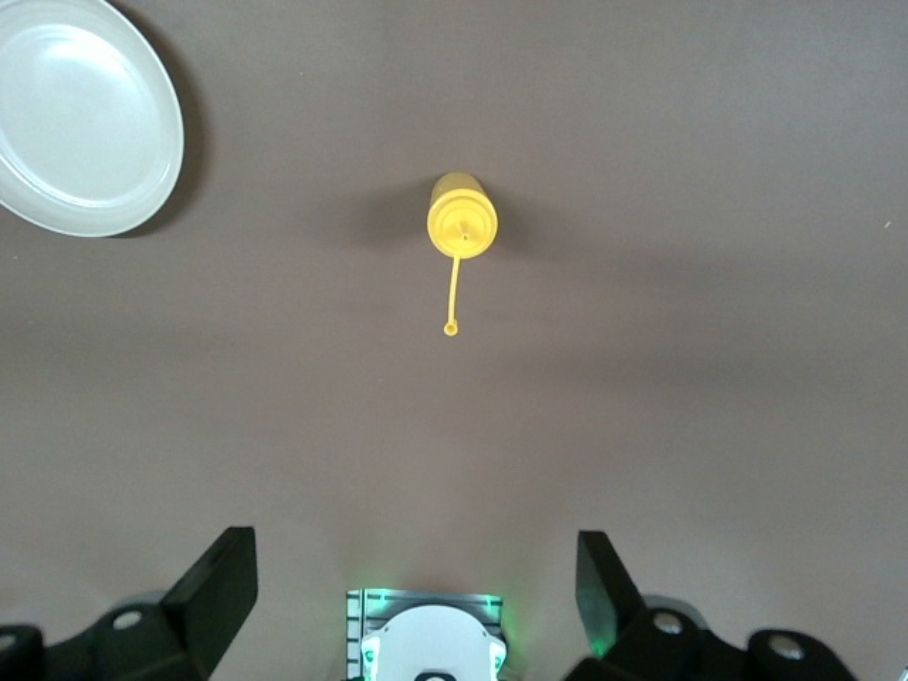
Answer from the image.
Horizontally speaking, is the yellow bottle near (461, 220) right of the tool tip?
yes

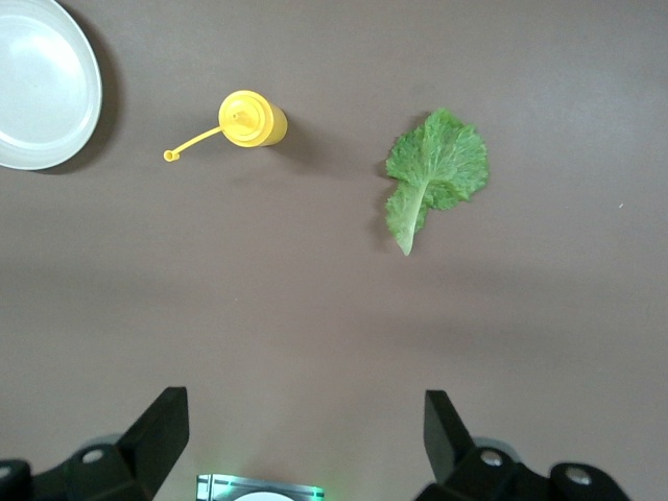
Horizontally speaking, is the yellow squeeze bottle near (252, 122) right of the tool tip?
no

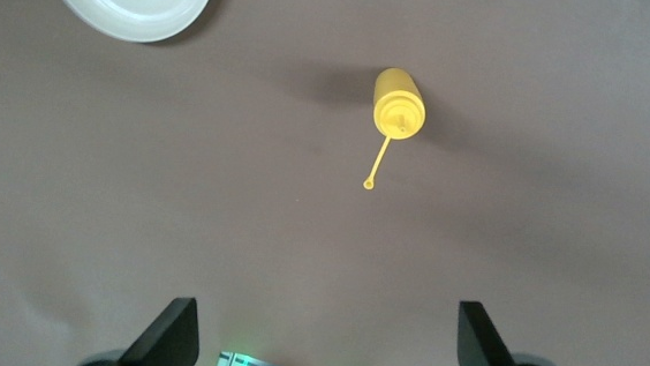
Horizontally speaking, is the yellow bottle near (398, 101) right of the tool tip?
yes

